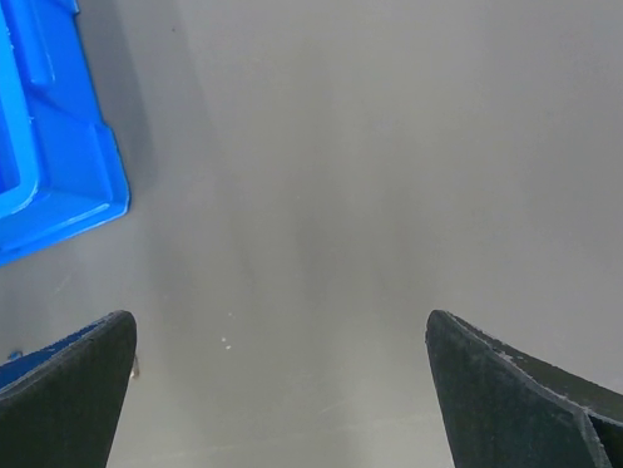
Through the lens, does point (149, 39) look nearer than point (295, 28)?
No

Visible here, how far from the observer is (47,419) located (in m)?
0.093

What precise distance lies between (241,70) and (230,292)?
129mm

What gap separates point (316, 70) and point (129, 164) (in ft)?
0.414

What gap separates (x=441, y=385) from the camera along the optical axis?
0.135m

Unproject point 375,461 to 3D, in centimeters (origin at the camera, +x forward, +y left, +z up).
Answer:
(25.6, -3.4, -12.0)

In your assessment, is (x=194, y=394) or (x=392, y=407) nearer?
(x=392, y=407)

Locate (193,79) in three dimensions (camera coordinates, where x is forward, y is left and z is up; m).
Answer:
(0.294, 0.070, 0.092)

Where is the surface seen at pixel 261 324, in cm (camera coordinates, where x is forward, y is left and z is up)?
(27.5, 2.8, -5.1)

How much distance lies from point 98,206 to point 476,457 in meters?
0.241

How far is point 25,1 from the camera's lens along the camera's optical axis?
0.800 ft

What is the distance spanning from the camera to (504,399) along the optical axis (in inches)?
3.74

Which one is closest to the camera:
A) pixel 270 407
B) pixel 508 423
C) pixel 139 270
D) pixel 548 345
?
pixel 508 423

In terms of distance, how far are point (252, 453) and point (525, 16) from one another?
0.273 metres

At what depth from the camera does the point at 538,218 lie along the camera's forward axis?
24.6cm

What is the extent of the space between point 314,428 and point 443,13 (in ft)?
0.761

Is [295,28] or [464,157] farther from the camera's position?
[295,28]

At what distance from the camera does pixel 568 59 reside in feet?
0.816

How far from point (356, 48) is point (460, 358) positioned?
202mm

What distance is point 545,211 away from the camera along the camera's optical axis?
0.807ft

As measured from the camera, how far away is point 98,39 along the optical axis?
1.018 ft

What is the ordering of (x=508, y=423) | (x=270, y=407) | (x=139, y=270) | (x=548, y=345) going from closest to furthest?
(x=508, y=423) < (x=548, y=345) < (x=270, y=407) < (x=139, y=270)

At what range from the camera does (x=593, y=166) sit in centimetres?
24.3
